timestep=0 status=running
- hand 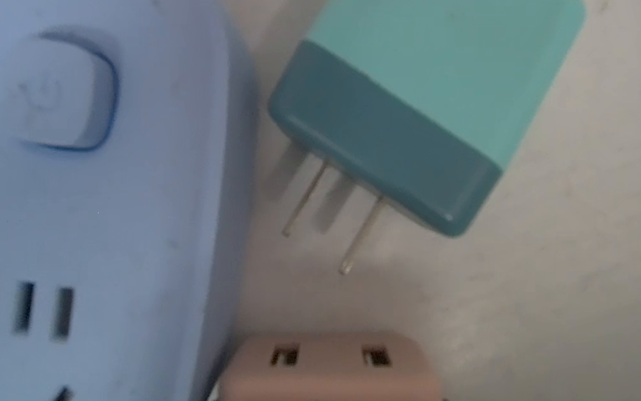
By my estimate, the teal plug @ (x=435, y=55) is 0.073 metres from the camera.
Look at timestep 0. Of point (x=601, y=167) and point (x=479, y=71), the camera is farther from point (x=601, y=167).
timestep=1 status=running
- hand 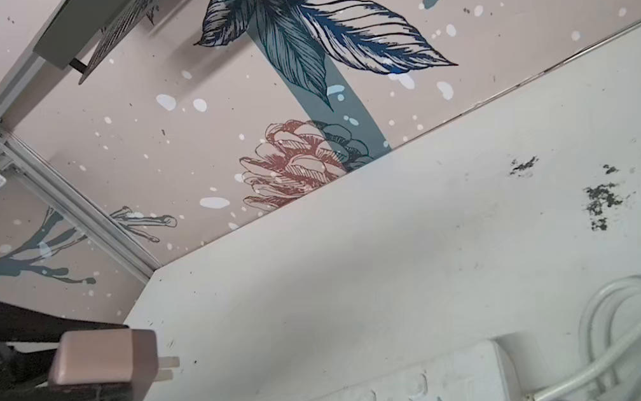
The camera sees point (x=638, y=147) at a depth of 0.350 metres.
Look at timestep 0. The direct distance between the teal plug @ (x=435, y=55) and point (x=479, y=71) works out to 0.008 metres.
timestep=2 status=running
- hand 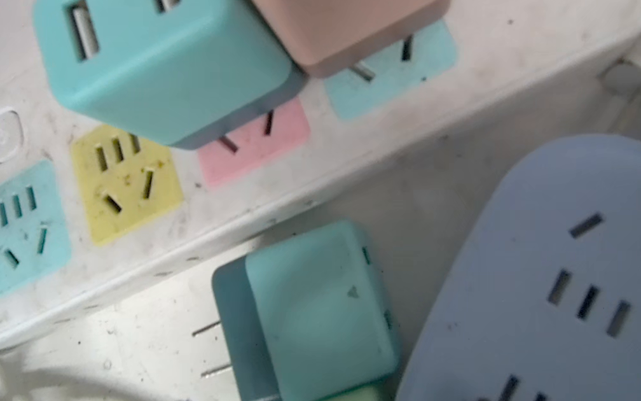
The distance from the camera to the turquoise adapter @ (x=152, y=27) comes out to 0.078 metres.
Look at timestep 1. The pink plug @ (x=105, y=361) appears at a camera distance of 0.219 metres.
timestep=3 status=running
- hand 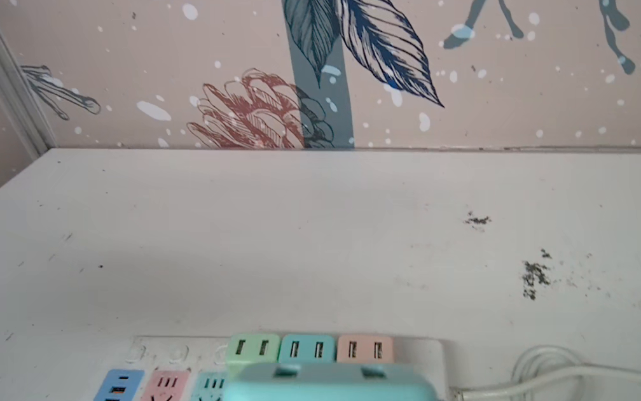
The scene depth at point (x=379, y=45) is 0.607 metres.
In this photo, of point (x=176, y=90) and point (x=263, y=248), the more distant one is point (x=176, y=90).
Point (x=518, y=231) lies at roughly 0.476 metres from the camera.
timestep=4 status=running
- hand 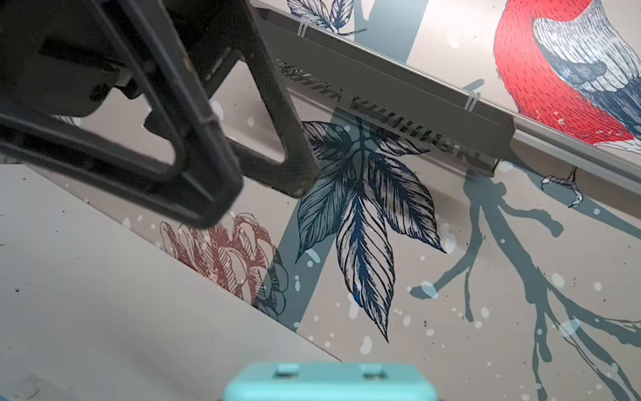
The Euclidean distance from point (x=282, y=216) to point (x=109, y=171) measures 0.638 metres.
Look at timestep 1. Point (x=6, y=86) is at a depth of 0.718 metres.
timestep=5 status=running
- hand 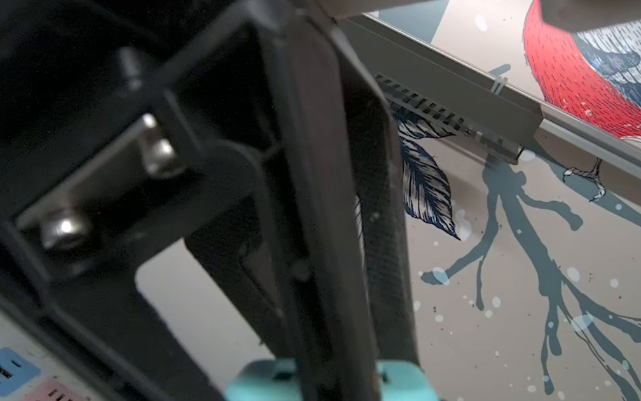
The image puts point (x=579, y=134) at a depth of 0.560 metres.
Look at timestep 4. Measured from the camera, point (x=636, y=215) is 0.592 metres away.
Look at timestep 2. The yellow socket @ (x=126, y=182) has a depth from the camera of 0.133 metres.
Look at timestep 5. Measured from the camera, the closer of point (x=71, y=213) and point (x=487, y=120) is point (x=71, y=213).
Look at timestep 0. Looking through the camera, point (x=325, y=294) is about 0.098 metres away.
